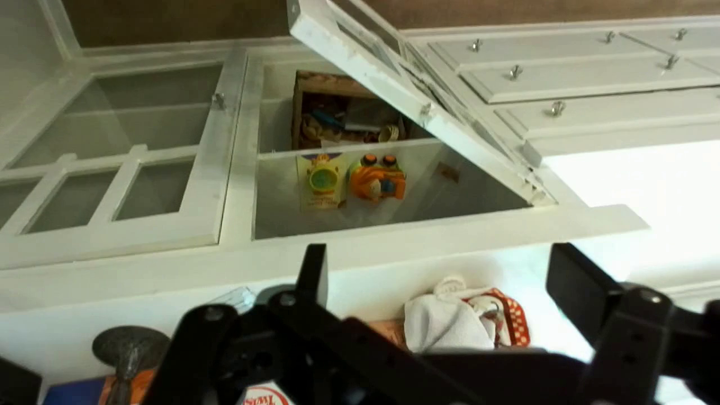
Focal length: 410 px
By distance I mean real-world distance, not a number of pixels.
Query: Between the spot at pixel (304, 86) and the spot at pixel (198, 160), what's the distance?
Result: 36.0 centimetres
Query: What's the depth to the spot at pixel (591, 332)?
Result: 13.2 centimetres
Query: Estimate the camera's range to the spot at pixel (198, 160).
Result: 72.8 centimetres
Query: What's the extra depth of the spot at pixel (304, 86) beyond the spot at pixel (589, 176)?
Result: 21.0 centimetres
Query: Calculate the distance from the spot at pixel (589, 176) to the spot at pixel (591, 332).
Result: 73.8 centimetres
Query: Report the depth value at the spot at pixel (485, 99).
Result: 95.2 centimetres
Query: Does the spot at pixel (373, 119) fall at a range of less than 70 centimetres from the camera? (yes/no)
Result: No
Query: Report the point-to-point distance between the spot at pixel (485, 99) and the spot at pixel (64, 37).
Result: 123.9 centimetres
